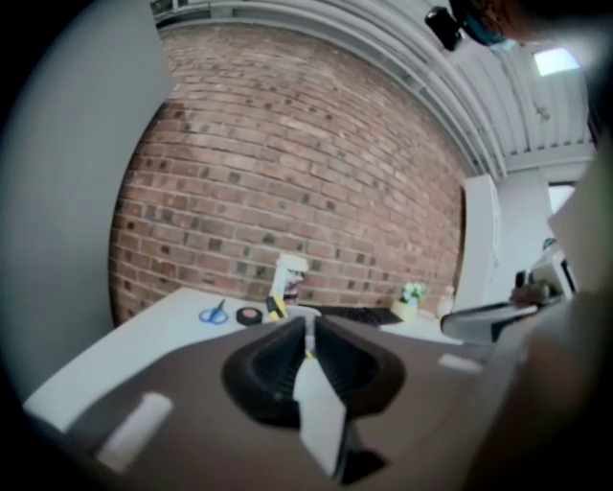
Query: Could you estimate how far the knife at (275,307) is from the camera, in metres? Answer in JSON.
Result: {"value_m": 0.229}
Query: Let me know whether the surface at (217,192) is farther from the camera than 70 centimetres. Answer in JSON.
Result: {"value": false}
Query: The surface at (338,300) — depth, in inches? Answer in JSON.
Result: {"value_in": 22.0}
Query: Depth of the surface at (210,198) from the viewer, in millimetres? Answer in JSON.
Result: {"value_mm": 405}
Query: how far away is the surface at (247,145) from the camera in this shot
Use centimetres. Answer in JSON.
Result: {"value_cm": 42.6}
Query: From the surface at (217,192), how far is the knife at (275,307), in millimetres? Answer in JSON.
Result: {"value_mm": 408}
